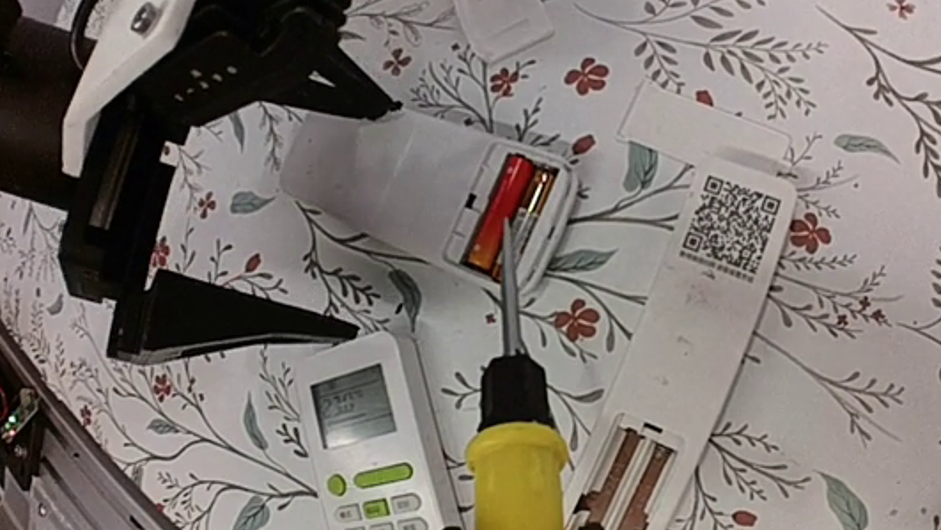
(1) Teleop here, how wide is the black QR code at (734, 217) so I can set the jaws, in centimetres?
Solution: 2.4
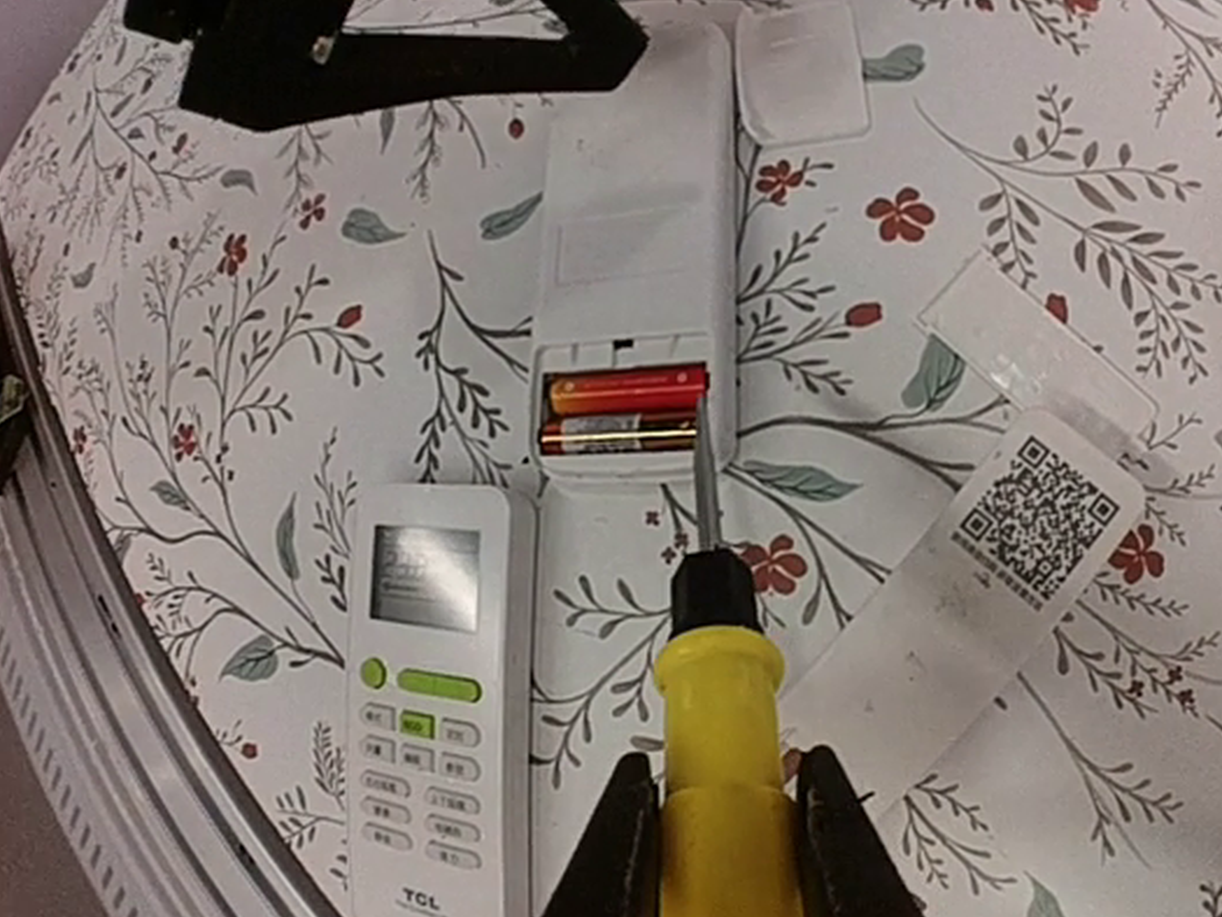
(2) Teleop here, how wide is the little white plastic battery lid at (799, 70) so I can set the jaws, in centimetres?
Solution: 3.6
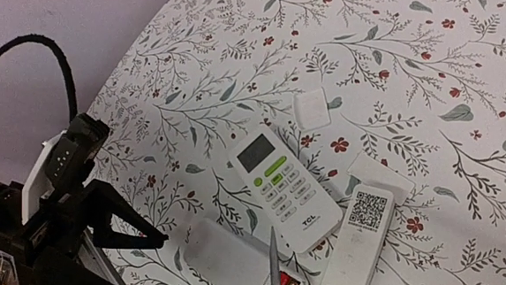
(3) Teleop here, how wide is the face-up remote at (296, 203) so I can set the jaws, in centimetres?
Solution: 5.4
